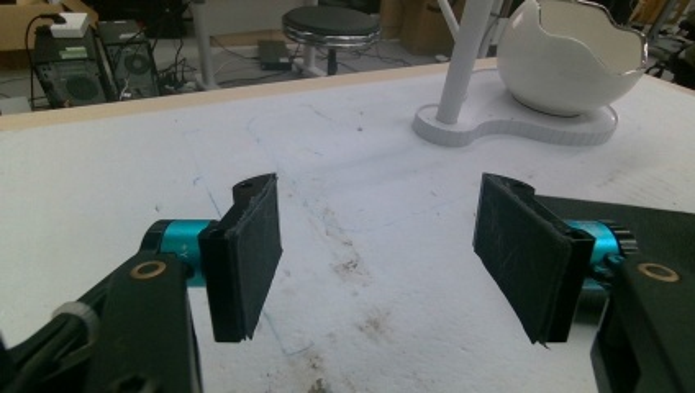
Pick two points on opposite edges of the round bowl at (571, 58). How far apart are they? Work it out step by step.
Actual span: about 13.5 cm
Edges: (499, 58), (646, 58)
Span in the image = 646 - 499 = 147 px
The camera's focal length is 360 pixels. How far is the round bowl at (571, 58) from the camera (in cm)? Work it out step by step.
Distance = focal length * actual span / span in the image = 360 * 13.5 / 147 = 33.1 cm
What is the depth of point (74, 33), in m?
1.189
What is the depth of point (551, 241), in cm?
7.4
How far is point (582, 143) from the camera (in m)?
0.346
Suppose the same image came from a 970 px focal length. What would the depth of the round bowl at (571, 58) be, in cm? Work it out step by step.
Distance = focal length * actual span / span in the image = 970 * 13.5 / 147 = 89.1 cm
